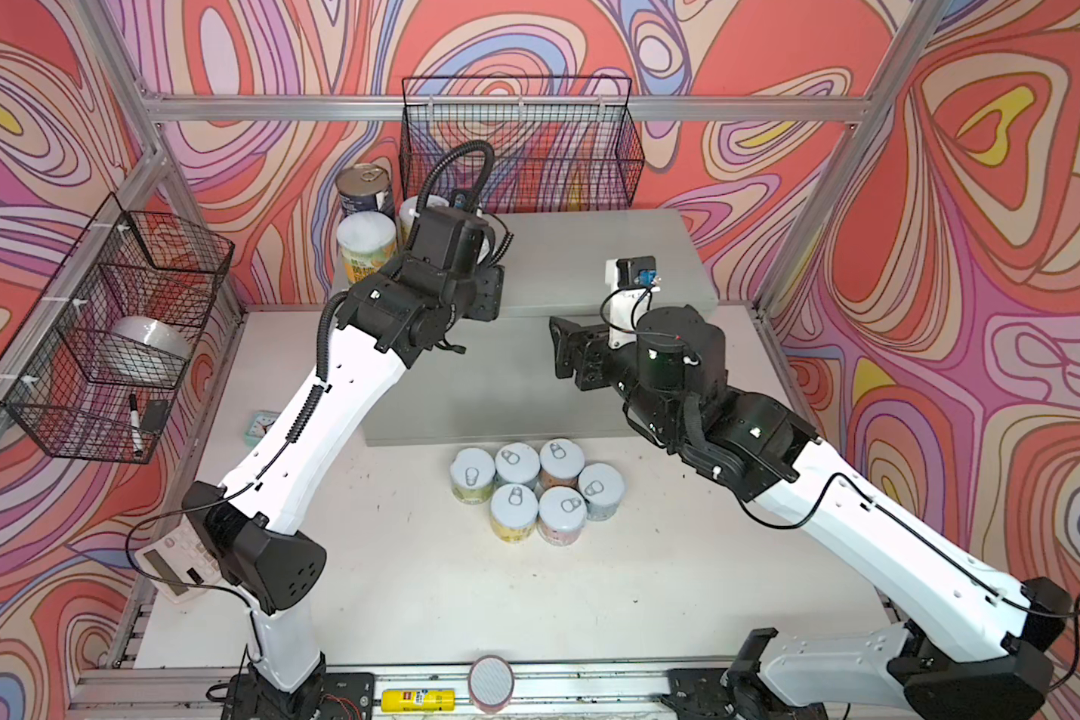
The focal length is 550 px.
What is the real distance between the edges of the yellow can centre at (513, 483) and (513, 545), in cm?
9.7
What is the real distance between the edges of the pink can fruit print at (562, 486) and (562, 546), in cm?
9.1
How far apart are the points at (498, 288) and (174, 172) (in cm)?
68.3
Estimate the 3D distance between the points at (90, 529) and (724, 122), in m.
1.22
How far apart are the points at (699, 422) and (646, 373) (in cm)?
6.1
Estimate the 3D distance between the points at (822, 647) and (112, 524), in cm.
96.5
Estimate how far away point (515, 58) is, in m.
0.89
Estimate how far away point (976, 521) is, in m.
0.75
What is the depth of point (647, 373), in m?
0.49
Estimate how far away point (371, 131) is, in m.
0.98
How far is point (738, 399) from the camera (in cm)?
50.2
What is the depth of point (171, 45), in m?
0.85
